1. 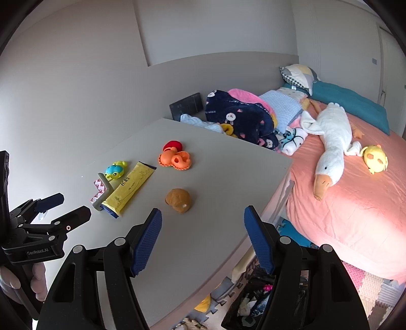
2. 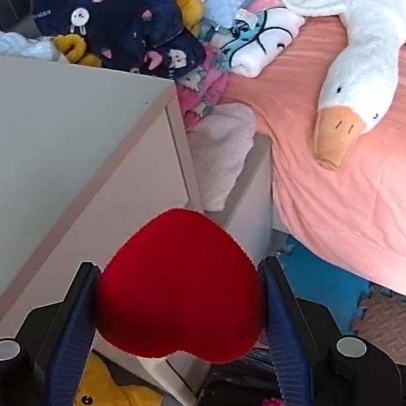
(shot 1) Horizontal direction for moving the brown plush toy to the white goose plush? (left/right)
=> right
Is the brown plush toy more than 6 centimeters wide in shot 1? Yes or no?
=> no
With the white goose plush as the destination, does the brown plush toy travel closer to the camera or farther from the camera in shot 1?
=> farther
